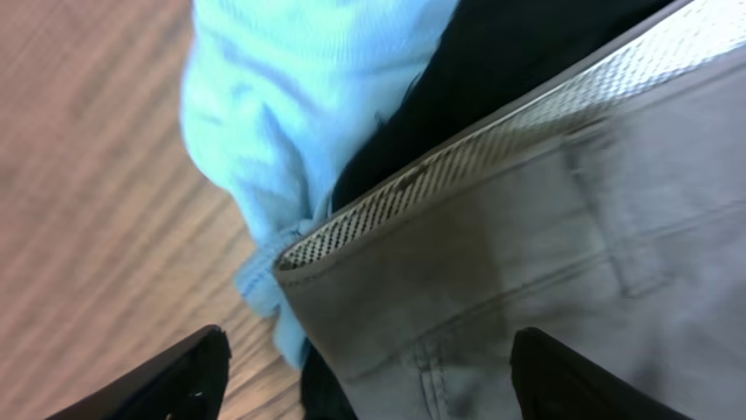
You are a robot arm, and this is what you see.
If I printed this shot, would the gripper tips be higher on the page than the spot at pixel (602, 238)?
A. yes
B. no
B.
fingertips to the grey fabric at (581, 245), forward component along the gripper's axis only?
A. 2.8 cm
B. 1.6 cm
B.
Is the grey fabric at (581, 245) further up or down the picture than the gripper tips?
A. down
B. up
B.
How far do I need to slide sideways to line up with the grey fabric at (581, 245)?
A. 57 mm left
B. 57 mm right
B.
